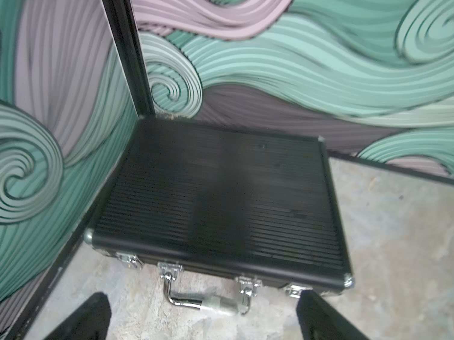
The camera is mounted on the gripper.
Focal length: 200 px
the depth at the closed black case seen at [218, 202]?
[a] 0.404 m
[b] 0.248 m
[b]

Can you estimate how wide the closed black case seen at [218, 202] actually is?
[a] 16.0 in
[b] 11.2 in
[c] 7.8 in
[c]

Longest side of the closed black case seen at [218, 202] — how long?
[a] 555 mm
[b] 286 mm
[b]

